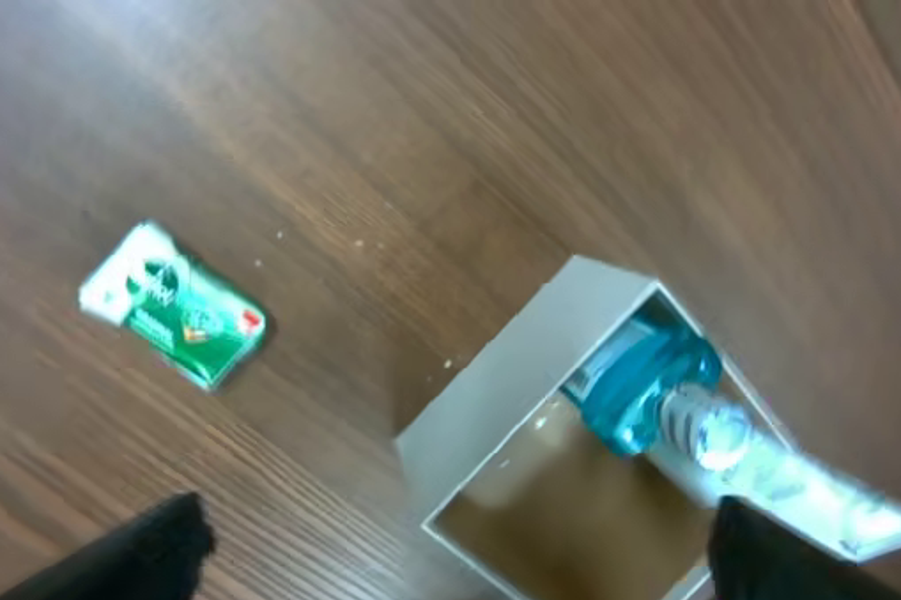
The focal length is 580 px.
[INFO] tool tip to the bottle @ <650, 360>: 9.1 inches
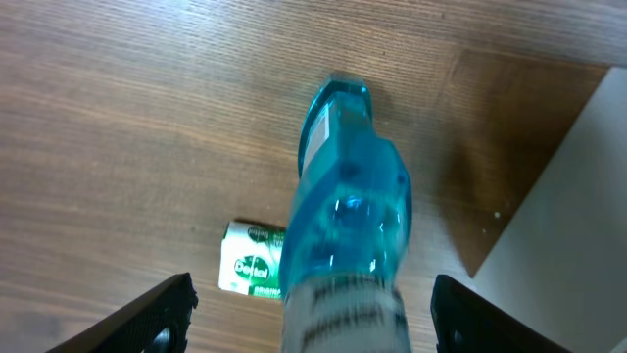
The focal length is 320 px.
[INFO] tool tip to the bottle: 0.8 inches
